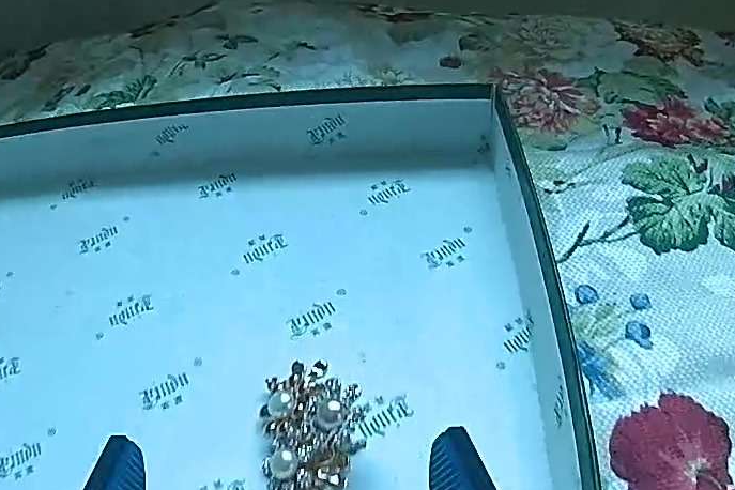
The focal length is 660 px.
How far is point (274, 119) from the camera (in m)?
0.29
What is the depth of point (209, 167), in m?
0.31
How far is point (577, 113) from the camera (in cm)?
33.5
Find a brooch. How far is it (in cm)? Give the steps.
Location: (311, 438)
Edges: (267, 441), (352, 436)
Size in the image = sqrt((352 - 267)^2 + (441 - 436)^2) = 85 px
True size: about 2.7 cm
Distance = focal length * true size / size in the image = 660 * 2.7 / 85 = 21.0 cm
